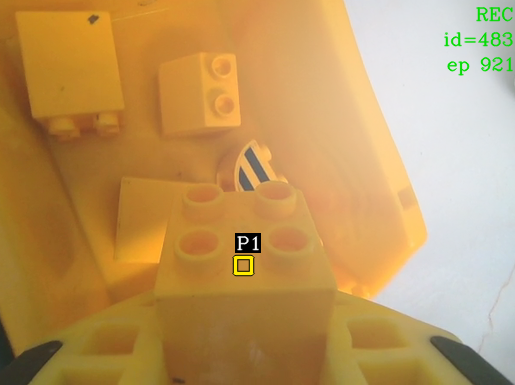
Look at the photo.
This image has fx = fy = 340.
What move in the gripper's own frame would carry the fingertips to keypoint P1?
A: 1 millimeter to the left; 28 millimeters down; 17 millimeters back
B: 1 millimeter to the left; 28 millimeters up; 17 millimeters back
B: 1 millimeter to the left; 28 millimeters up; 17 millimeters back
